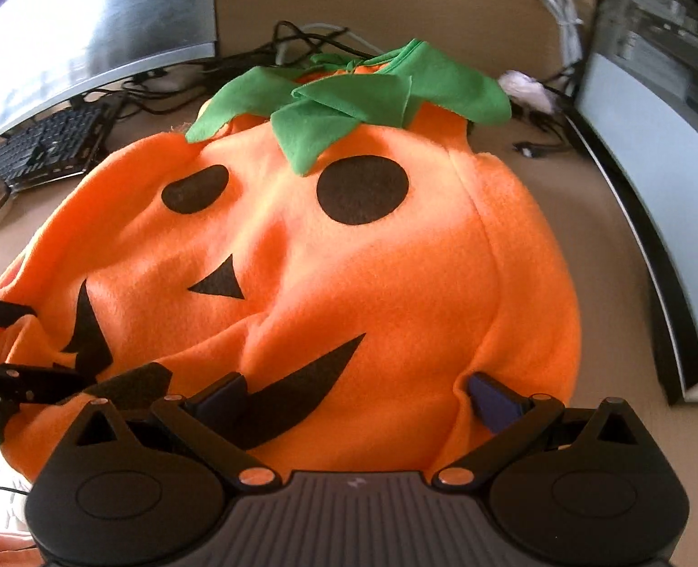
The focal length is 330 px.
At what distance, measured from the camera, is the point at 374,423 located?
0.108m

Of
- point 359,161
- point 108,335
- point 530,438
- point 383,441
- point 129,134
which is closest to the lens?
point 530,438

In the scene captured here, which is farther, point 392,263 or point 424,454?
point 392,263

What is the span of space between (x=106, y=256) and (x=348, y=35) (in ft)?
1.386

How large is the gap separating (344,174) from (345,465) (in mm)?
136

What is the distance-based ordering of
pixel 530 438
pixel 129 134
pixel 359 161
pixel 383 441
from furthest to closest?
pixel 129 134, pixel 359 161, pixel 383 441, pixel 530 438

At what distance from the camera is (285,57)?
0.383m

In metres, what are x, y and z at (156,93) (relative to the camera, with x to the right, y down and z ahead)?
(-0.306, -0.304, 0.412)

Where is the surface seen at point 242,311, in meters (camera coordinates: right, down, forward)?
(-0.047, 0.012, 0.144)

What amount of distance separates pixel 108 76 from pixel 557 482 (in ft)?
1.702

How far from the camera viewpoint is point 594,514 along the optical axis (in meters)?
0.034

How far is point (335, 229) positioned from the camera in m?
0.155

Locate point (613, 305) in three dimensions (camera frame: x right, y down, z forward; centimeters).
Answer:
(18.8, 1.4, 18.6)

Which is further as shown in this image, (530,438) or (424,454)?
(424,454)

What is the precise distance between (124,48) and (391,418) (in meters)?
0.456

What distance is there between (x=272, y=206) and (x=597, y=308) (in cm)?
21.7

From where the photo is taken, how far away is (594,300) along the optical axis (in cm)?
19.1

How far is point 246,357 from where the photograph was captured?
4.77 inches

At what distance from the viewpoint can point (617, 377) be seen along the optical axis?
0.154 metres

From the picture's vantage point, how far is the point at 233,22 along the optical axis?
15.22 inches

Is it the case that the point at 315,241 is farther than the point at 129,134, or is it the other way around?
the point at 129,134

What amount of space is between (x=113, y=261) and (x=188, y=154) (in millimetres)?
104

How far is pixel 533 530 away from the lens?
0.036 meters
